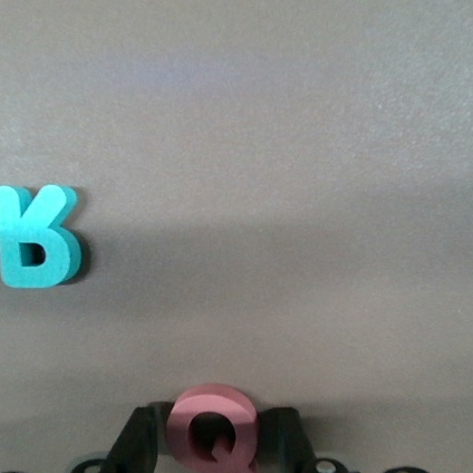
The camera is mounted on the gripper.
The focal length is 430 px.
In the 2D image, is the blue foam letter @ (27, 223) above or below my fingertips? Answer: above
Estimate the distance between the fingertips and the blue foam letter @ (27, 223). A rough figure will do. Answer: 10 centimeters
